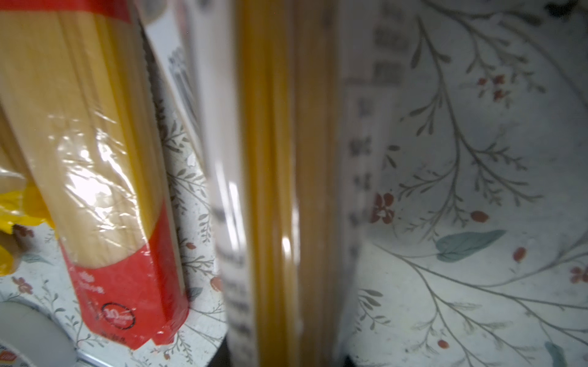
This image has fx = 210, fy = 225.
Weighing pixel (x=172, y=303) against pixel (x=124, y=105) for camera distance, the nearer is pixel (x=124, y=105).
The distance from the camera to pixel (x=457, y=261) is 11cm.
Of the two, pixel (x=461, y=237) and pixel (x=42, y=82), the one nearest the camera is pixel (x=42, y=82).
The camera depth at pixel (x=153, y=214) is 11cm.
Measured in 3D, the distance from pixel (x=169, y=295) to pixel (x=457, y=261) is 17cm.
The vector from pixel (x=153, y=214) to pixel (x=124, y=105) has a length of 5cm.
